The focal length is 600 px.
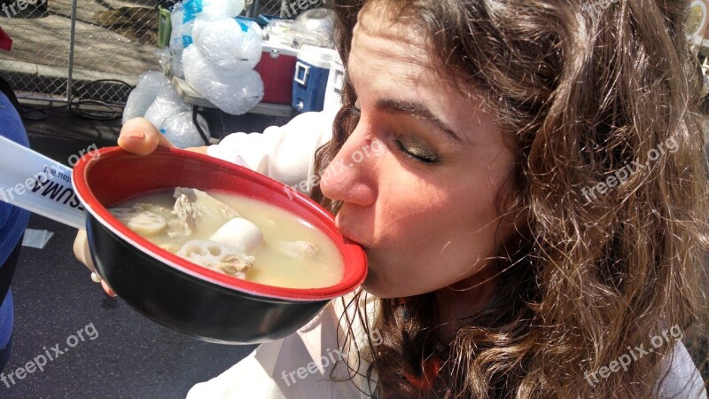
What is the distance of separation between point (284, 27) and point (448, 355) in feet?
15.3

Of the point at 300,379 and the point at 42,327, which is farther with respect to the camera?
the point at 42,327

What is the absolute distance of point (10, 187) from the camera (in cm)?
93

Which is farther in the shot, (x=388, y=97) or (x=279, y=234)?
(x=279, y=234)

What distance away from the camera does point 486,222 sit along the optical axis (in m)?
1.02

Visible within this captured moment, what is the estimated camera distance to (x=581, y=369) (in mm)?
1070

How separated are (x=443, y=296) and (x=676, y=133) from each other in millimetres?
535

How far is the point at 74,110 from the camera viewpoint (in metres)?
6.00

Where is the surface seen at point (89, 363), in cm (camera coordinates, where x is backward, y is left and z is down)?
(-310, 137, 85)

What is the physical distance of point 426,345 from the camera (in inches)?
49.7

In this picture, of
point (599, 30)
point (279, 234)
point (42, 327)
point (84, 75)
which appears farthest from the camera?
point (84, 75)

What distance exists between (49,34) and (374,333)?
7421 millimetres

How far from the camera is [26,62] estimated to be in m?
6.46

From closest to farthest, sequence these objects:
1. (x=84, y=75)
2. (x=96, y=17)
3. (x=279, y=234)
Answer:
1. (x=279, y=234)
2. (x=84, y=75)
3. (x=96, y=17)

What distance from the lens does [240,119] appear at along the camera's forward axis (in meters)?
5.39

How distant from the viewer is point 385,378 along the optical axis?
1.23m

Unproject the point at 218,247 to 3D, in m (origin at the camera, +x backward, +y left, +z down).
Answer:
(-1.00, 0.23, 0.08)

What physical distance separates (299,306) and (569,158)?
476 millimetres

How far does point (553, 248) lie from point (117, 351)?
2825 millimetres

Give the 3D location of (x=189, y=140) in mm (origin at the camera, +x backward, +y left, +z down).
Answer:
(-5180, 1423, -507)

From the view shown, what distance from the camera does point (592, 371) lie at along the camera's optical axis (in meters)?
1.08

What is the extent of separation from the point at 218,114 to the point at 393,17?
15.2 ft
